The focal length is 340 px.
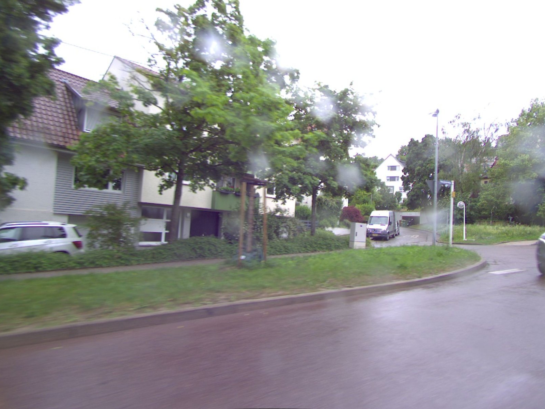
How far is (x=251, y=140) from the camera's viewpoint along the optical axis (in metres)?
7.63

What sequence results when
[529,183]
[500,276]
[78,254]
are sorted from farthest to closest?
[529,183], [78,254], [500,276]

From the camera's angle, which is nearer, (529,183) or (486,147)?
(529,183)

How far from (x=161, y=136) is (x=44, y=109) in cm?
841

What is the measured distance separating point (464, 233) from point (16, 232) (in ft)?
96.7

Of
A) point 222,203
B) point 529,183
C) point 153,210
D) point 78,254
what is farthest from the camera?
point 529,183

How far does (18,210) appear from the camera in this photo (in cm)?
1382

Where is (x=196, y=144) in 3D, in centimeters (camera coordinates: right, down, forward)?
(-268, -205, 1188)

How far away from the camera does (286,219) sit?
595 inches

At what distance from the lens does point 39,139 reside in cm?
1393

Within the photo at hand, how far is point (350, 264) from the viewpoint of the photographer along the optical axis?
7475 millimetres

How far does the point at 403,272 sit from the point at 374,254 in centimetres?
201

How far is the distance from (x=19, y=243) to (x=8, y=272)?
2.89 m

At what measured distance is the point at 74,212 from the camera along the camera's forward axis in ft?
52.5

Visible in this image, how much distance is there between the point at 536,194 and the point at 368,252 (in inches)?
1441

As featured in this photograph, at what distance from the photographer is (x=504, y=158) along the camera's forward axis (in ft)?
114

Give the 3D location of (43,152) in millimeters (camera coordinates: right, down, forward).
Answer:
(-9866, -2153, 14447)

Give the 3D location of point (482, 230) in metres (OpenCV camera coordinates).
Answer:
(17.34, 2.10, 27.72)

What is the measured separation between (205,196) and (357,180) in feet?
30.1

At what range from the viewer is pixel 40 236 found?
1109cm

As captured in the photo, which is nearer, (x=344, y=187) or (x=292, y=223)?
(x=292, y=223)

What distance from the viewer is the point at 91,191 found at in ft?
53.1

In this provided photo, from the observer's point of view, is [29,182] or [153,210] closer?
[29,182]
